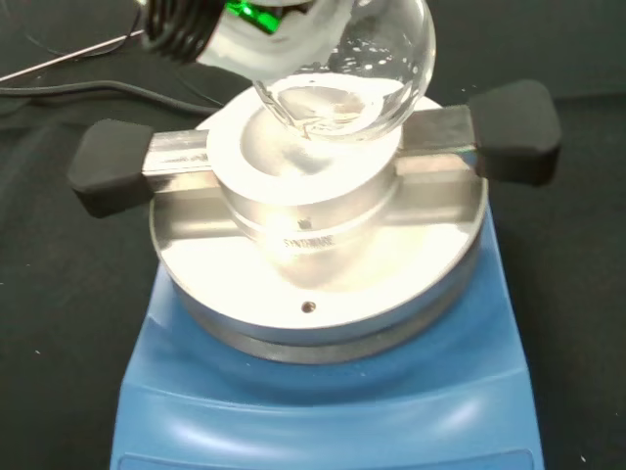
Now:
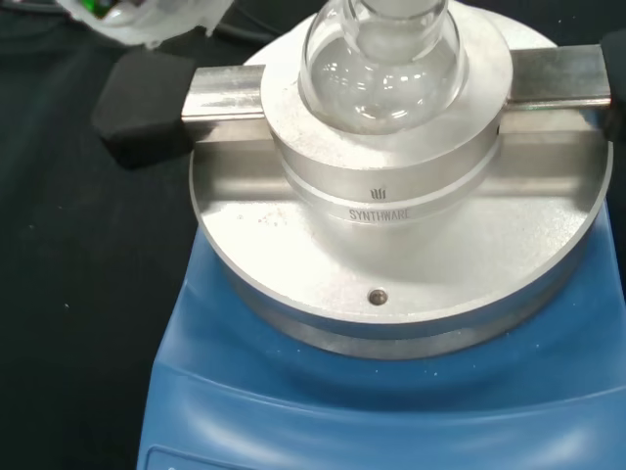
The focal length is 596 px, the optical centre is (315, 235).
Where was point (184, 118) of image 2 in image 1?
[145, 173]
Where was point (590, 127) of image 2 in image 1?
[464, 167]
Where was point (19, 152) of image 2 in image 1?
out of view
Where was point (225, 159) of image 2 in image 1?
[180, 205]
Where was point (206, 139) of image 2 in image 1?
[164, 189]
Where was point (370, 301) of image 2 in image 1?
[302, 310]
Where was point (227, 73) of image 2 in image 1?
[179, 136]
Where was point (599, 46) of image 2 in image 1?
[466, 106]
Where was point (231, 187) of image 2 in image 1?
[186, 228]
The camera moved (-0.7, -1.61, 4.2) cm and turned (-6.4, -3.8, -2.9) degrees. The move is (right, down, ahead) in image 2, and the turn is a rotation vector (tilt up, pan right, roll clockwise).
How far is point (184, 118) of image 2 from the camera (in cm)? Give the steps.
Match in image 1: (145, 173)
Lens distortion: small
Corrected for the turn = (145, 173) rotated by (6.4, 3.8, 2.9) degrees = (189, 99)
Shift in y = 99 − 118 = -19 px
Pixels from centre = 99 − 235 = -136 px
Depth = (focal length × move down − pixels from centre × move ahead) ÷ shift = (596 × (-1.61) − (-136) × 4.2) ÷ (-19) = (-959.56 − (-571.2)) ÷ (-19) = -388.36 ÷ (-19) = 20.4 cm
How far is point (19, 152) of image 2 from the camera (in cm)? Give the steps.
Match in image 1: out of view, so can't triangulate
Estimated depth ≈ 37.2 cm
